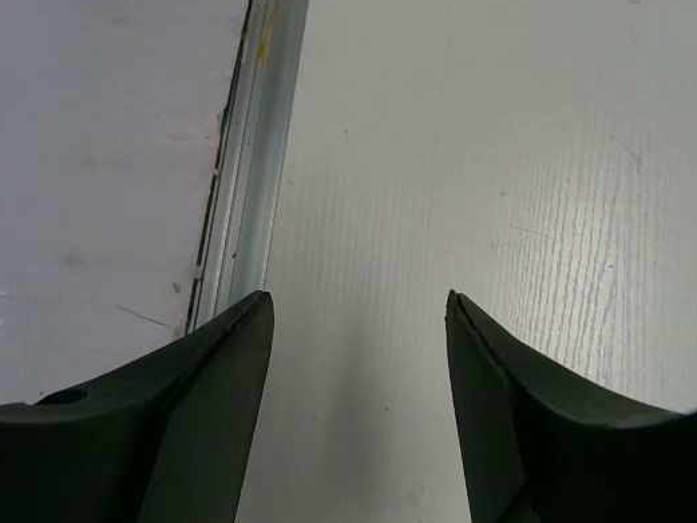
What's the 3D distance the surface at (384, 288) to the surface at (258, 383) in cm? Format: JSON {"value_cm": 16.7}
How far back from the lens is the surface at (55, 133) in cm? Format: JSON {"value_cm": 34.7}
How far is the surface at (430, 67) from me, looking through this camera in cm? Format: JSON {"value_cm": 31.6}
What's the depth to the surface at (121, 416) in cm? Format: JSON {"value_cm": 6.8}
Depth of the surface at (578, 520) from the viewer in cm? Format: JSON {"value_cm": 6.0}
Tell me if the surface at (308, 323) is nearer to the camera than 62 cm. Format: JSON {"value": true}
